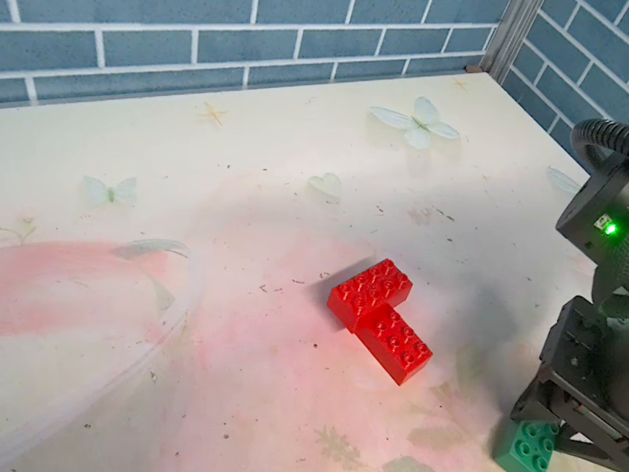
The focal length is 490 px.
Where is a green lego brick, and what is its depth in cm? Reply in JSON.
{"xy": [527, 438], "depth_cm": 35.6}
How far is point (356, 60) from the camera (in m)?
0.627
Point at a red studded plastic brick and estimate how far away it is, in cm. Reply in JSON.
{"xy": [399, 349], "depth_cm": 37.6}
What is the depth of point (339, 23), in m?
0.572
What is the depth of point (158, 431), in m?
0.309
